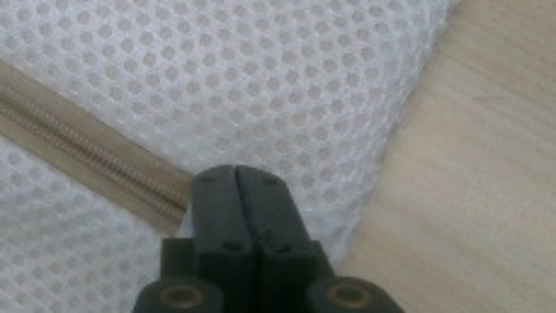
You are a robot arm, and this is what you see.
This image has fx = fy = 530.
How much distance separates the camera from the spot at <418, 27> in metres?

About 0.120 m

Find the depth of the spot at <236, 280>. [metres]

About 0.071 m

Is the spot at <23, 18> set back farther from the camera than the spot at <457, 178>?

No

